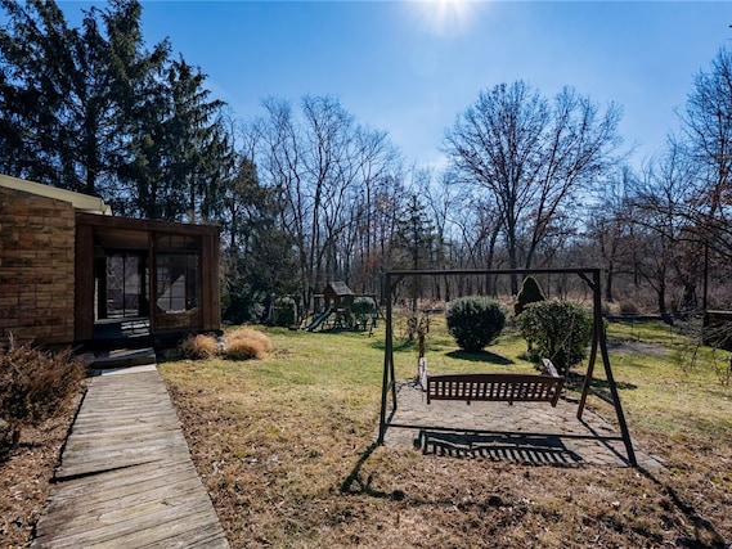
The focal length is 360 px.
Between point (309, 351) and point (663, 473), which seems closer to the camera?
point (663, 473)

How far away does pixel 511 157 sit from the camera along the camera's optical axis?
20041 millimetres

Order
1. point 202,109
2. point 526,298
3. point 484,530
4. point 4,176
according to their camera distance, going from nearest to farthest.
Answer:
point 484,530 → point 4,176 → point 526,298 → point 202,109

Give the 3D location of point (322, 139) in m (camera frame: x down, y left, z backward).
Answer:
(-8.52, 2.76, -22.40)

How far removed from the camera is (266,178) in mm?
21469

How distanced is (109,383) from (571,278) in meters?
33.3

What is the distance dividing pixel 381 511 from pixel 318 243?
21347 millimetres

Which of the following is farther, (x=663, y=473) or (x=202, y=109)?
(x=202, y=109)

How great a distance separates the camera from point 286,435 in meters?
3.58

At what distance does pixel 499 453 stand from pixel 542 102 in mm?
21332

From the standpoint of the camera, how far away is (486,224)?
25424mm

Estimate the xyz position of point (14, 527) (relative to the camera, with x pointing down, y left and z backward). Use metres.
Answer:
(1.49, 2.07, -2.07)

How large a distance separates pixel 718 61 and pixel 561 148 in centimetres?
884

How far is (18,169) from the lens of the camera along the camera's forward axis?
1392 centimetres

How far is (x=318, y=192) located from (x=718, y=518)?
72.6ft

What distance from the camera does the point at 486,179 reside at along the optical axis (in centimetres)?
2071

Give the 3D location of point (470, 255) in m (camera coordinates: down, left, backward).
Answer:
(-1.55, -8.31, -28.55)

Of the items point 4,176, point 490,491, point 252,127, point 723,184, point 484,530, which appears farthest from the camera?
point 252,127

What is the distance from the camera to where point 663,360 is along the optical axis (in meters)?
9.73

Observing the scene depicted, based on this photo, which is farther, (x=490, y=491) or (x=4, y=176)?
(x=4, y=176)

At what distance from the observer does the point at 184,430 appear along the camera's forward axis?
3.59 meters

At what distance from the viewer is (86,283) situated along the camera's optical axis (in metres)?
6.34

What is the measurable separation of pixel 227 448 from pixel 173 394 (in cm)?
194
